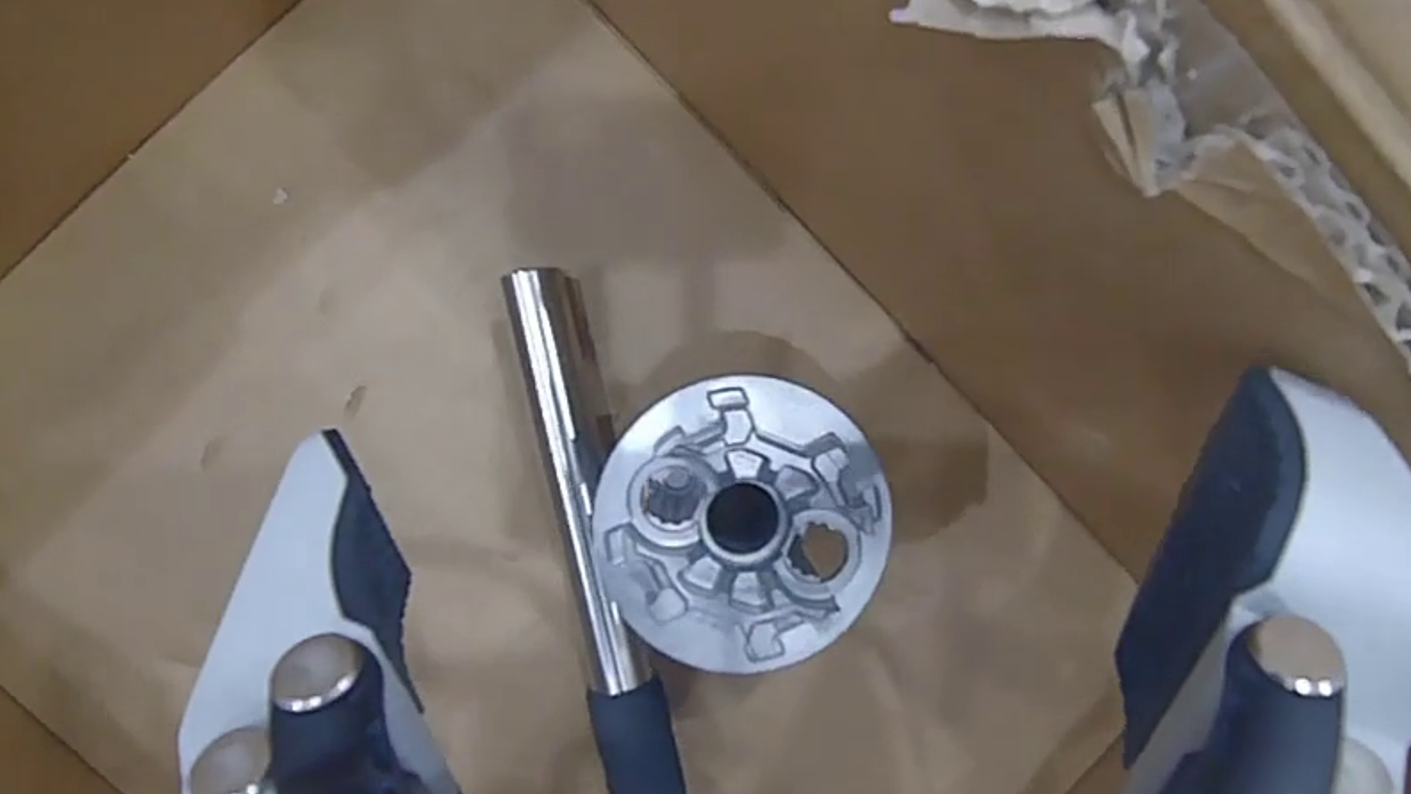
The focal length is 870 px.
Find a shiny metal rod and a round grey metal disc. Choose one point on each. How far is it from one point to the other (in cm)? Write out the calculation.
Shiny metal rod: pixel (575, 427), depth ≈ 19.1 cm
Round grey metal disc: pixel (742, 505), depth ≈ 17.9 cm
Gap across the image ≈ 4.1 cm
Depth gap = 19.1 - 17.9 = 1.2 cm
Straight-line distance = √(gap across the image² + depth gap²) = √(4.1² + 1.2²) = 4.3 cm
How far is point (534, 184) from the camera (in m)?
0.21
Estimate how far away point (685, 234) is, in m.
0.21
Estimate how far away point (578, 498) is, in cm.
18.9
